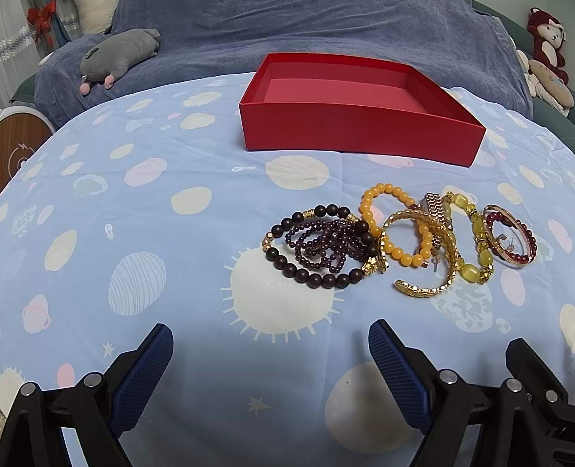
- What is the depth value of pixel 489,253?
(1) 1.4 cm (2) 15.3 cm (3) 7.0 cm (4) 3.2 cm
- (2) 15.3 cm
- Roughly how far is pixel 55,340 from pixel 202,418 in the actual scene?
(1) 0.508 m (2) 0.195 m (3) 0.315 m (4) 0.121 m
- (4) 0.121 m
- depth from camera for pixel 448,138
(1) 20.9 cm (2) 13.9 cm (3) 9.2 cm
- (1) 20.9 cm
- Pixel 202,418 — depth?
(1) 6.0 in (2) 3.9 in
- (2) 3.9 in
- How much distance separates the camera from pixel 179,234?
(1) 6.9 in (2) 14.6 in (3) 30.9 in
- (1) 6.9 in
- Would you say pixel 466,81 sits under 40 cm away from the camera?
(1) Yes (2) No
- (2) No
